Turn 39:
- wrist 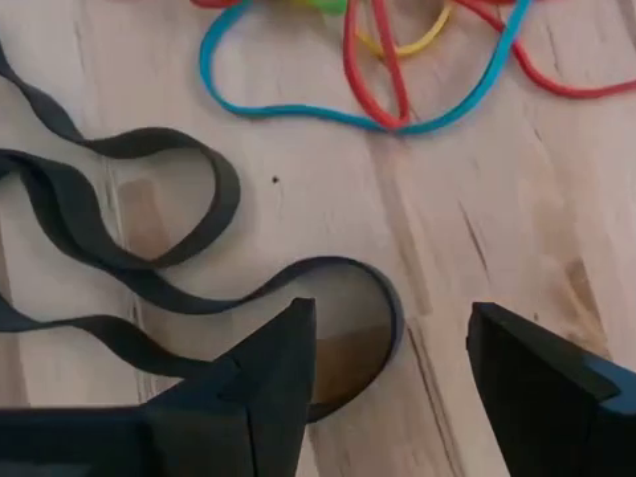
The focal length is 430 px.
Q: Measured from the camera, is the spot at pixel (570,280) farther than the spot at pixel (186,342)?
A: Nope.
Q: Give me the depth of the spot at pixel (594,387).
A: Roughly 58 mm.
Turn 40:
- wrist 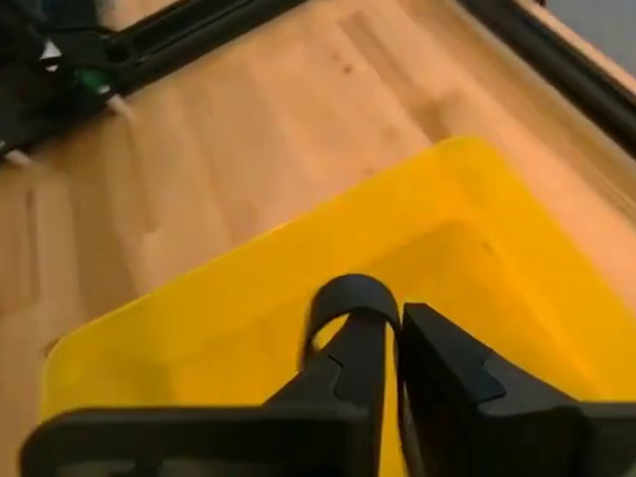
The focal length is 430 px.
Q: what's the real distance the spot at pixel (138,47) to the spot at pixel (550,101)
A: Roughly 380 mm.
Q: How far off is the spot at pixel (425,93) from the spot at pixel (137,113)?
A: Roughly 265 mm.
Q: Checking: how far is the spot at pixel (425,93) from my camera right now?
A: Roughly 320 mm.
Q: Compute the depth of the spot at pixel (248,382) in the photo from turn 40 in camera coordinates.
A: Roughly 255 mm.
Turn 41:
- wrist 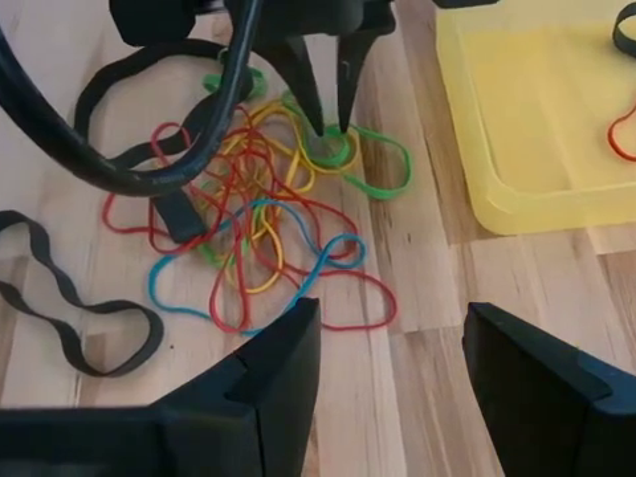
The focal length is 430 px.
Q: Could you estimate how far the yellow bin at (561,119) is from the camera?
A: Roughly 279 mm.
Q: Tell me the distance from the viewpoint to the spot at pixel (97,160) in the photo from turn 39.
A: Roughly 147 mm.
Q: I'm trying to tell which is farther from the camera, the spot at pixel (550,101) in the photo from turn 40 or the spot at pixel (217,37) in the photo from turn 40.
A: The spot at pixel (217,37) in the photo from turn 40.
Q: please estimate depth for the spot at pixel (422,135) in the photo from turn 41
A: Roughly 288 mm.
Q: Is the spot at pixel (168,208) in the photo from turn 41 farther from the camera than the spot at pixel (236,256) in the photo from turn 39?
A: Yep.
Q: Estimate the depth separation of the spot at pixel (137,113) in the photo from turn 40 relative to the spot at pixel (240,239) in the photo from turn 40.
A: Roughly 104 mm.
